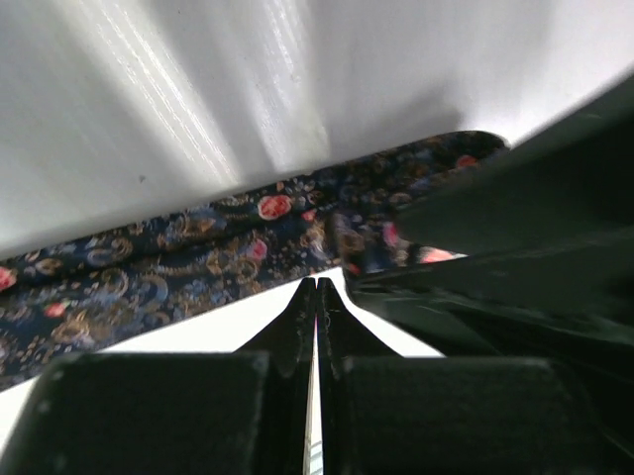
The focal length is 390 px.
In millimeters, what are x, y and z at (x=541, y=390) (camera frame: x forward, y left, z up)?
(32, -19, -13)

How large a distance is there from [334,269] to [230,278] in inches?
1.58

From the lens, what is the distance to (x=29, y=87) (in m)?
0.087

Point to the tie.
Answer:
(199, 261)

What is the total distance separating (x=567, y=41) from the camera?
142 mm

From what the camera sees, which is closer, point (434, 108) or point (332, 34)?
point (332, 34)

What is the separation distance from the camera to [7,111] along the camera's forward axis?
0.089 m

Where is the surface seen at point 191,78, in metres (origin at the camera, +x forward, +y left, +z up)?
(0.100, 0.033, 0.042)

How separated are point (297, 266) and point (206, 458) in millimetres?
108

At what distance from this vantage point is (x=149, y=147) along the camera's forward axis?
10.6 centimetres

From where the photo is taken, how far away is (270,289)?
0.494 feet

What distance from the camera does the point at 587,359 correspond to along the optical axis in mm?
81

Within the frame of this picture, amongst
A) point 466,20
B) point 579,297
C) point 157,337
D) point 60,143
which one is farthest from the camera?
point 157,337

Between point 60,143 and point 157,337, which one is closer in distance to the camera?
point 60,143

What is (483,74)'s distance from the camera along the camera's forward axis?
13.6 cm

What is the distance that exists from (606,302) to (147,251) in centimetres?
11.5

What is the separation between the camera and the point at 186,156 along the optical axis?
0.112m

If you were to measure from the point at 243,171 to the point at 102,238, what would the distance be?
4.6 centimetres
